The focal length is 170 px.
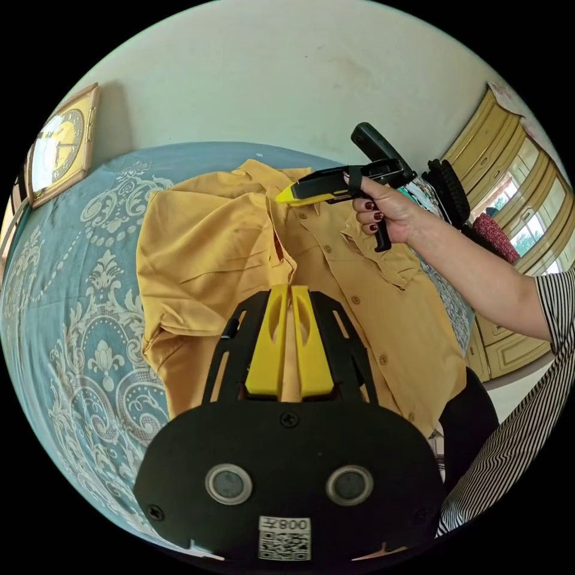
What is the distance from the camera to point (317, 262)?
11.78 inches

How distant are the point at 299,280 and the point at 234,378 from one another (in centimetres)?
21.8

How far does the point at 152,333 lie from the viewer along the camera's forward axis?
15.2 centimetres

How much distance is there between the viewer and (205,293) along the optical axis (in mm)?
208

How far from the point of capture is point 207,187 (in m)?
0.303

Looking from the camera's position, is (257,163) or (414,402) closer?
(414,402)

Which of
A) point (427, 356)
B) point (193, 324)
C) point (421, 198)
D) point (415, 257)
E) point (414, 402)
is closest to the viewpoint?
point (193, 324)

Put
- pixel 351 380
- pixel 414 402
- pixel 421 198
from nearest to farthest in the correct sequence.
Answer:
pixel 351 380, pixel 414 402, pixel 421 198

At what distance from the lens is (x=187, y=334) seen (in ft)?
0.564

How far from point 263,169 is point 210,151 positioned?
26.5cm

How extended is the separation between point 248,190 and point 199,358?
0.351 m

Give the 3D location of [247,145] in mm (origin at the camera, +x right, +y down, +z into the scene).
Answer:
(-168, -573, 489)

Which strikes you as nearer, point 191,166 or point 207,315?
point 207,315

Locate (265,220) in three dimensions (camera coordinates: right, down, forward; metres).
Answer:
(-0.045, -0.132, 0.286)

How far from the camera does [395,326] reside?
299 millimetres

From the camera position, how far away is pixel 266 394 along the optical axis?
0.061 metres

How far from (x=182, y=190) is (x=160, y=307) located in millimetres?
273

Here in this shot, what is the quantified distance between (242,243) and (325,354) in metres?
0.233

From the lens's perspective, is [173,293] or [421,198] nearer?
[173,293]

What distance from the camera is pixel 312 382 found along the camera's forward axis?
0.211ft

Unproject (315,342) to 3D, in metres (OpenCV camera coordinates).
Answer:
(0.012, 0.024, 0.081)

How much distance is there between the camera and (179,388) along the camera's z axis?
0.143 metres

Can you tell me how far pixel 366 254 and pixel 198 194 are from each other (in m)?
0.397
